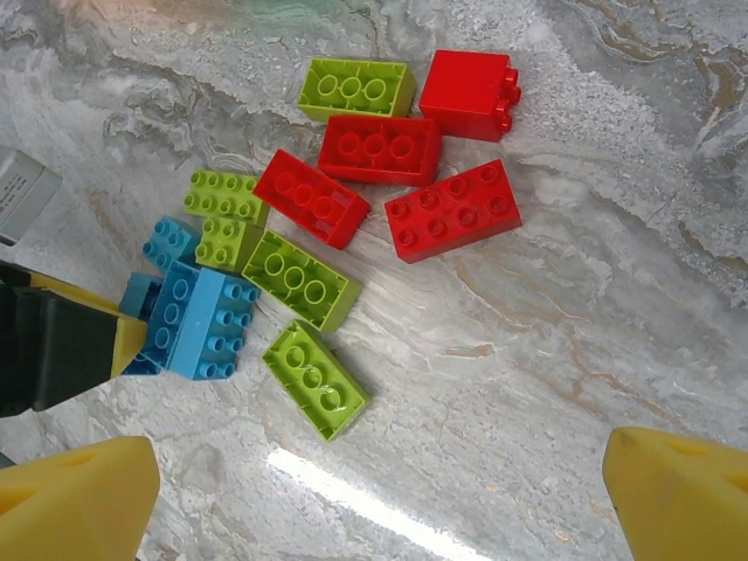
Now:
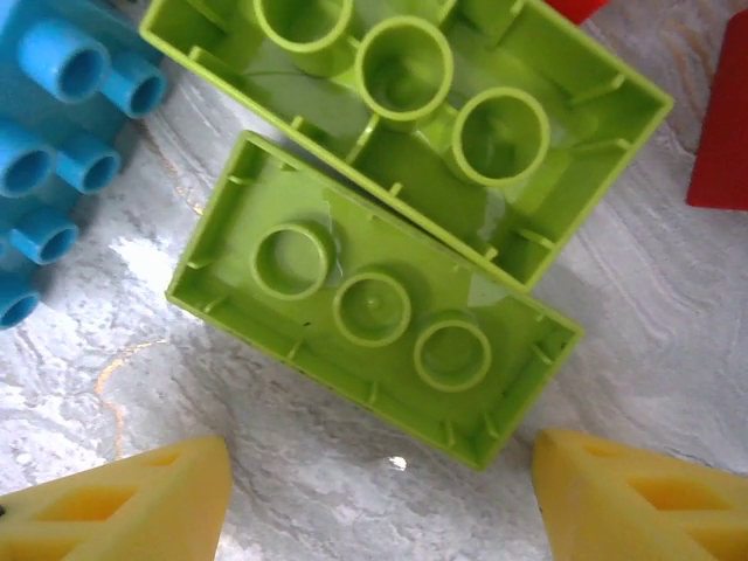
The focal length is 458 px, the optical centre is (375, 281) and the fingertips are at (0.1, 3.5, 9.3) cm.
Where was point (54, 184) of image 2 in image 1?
[234, 326]
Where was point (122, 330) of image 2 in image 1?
[262, 373]
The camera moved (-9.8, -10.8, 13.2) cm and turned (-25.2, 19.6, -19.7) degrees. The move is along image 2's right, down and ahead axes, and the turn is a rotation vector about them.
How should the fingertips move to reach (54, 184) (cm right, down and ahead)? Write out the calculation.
Match in image 1: (234, 326)
Lens distortion: small
Corrected for the turn = (234, 326) rotated by (25.2, -19.6, 19.7) degrees = (41, 6)
Shift in y = 6 - 184 = -178 px
Pixels from centre = 6 - 281 = -275 px
Depth = (focal length * move down - pixels from centre * move ahead) / shift = (458 * (-10.8) - (-275) * 13.2) / (-178) = (-4946.4 - (-3630)) / (-178) = -1316.4 / (-178) = 7.4 cm
Right of the camera = (x - centre x) * depth / focal length = (54 - 375) * 7.4 / 458 = -5.2 cm
Down from the camera = (y - centre y) * depth / focal length = (184 - 281) * 7.4 / 458 = -1.6 cm
From the fingertips = (right, down, depth) - fingertips = (-5.2, -1.6, 7.4) - (0.1, 3.5, 9.3) = (-5.3, -5.1, -1.9) cm
Between the fingers? no
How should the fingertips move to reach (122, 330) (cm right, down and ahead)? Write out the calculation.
Match in image 1: (262, 373)
Lens distortion: small
Corrected for the turn = (262, 373) rotated by (25.2, -19.6, 19.7) degrees = (74, 83)
Shift in y = 83 - 330 = -247 px
Pixels from centre = 83 - 281 = -198 px
Depth = (focal length * move down - pixels from centre * move ahead) / shift = (458 * (-10.8) - (-198) * 13.2) / (-247) = (-4946.4 - (-2613.6)) / (-247) = -2332.8 / (-247) = 9.4 cm
Right of the camera = (x - centre x) * depth / focal length = (122 - 375) * 9.4 / 458 = -5.2 cm
Down from the camera = (y - centre y) * depth / focal length = (330 - 281) * 9.4 / 458 = 1.0 cm
From the fingertips = (right, down, depth) - fingertips = (-5.2, 1.0, 9.4) - (0.1, 3.5, 9.3) = (-5.3, -2.5, 0.1) cm
Between the fingers? no
